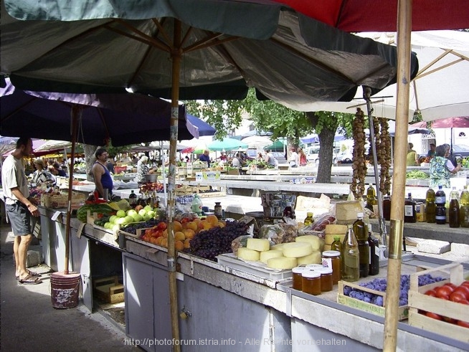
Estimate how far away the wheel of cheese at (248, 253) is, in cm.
295.1
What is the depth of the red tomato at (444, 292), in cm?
195.4
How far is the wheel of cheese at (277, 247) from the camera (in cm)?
301.6
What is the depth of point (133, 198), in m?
6.40
